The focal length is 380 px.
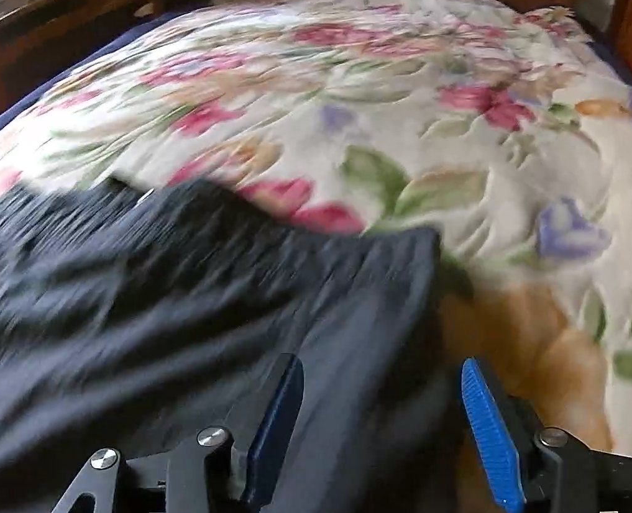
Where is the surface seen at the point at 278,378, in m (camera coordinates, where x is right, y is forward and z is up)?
(-0.011, 0.097, -0.032)

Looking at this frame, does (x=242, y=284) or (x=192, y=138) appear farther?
(x=192, y=138)

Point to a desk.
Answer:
(13, 30)

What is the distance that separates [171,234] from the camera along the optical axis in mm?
234

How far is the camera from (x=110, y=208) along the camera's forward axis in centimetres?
30.1

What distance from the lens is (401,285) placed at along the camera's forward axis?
0.686 ft

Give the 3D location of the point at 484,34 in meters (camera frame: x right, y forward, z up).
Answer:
(0.391, 0.765, 0.561)

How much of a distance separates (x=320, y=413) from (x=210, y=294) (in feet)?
0.327

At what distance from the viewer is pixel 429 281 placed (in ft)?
0.683

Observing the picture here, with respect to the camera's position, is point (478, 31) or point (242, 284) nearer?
point (242, 284)

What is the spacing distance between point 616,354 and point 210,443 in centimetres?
25.8

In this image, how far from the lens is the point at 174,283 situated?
0.697 feet

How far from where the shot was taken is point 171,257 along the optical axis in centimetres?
22.3

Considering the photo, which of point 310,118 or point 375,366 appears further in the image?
point 310,118

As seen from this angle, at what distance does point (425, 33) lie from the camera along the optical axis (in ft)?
2.522

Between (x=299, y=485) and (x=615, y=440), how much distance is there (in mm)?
185

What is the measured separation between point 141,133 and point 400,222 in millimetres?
362

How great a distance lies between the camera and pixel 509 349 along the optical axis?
21.6cm

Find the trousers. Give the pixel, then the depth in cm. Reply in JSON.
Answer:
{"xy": [137, 290], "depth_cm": 20.6}
